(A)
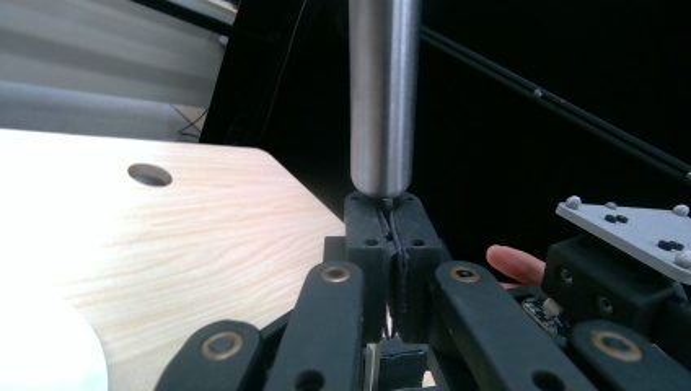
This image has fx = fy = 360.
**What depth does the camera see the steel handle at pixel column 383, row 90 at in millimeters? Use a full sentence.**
The steel handle at pixel column 383, row 90 is at a depth of 84 millimeters.

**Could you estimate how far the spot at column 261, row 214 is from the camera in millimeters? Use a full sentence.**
Relative to the camera, the spot at column 261, row 214 sits at a depth of 483 millimeters.

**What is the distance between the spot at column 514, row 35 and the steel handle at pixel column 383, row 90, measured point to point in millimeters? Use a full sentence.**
The distance from the spot at column 514, row 35 to the steel handle at pixel column 383, row 90 is 1089 millimeters.

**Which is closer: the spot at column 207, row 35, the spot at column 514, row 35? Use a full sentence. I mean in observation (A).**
Comparing how far the spot at column 207, row 35 and the spot at column 514, row 35 are from the camera, the nearer is the spot at column 514, row 35.

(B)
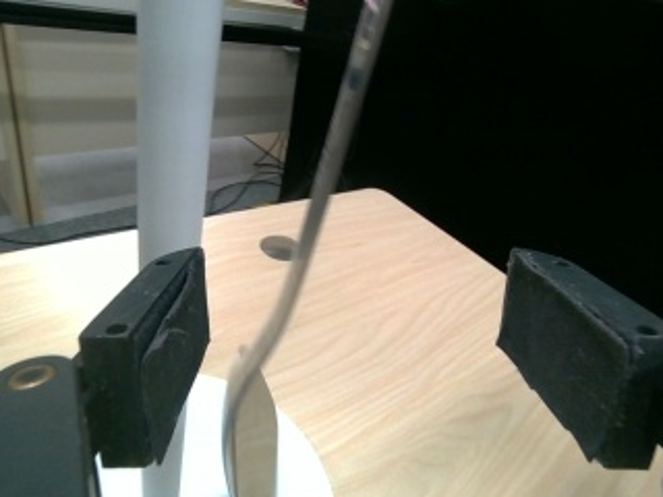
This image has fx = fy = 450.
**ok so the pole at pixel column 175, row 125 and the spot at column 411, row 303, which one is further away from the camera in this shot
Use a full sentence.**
Between the pole at pixel column 175, row 125 and the spot at column 411, row 303, the greater distance from the camera belongs to the spot at column 411, row 303.

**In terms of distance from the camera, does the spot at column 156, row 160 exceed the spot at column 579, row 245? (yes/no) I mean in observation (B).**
no

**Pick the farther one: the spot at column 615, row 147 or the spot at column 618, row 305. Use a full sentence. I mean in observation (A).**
Of the spot at column 615, row 147 and the spot at column 618, row 305, the more distant from the viewpoint is the spot at column 615, row 147.

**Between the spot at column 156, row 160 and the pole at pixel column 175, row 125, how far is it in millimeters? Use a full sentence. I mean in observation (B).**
The real-world distance between the pole at pixel column 175, row 125 and the spot at column 156, row 160 is approximately 11 millimeters.

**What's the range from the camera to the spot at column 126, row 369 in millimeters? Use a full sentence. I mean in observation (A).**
The camera depth at the spot at column 126, row 369 is 240 millimeters.

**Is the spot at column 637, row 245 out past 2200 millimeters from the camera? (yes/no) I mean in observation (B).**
no

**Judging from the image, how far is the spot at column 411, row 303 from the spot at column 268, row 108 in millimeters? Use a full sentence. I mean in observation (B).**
The spot at column 411, row 303 and the spot at column 268, row 108 sit about 1468 millimeters from each other.

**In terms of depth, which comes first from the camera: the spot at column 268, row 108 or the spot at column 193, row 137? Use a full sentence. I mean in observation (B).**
Of the spot at column 268, row 108 and the spot at column 193, row 137, the shallower in depth is the spot at column 193, row 137.

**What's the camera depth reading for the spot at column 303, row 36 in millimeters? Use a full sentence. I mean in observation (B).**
The spot at column 303, row 36 sits 1216 millimeters from the camera.

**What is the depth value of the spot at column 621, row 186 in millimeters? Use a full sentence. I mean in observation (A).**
Relative to the camera, the spot at column 621, row 186 sits at a depth of 897 millimeters.

